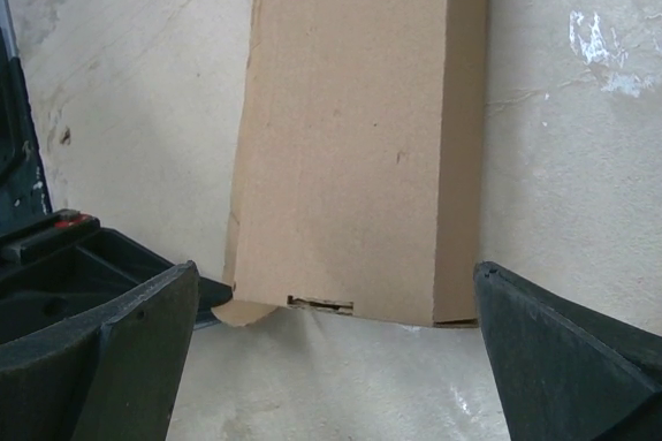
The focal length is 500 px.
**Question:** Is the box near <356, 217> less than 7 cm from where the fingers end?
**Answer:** yes

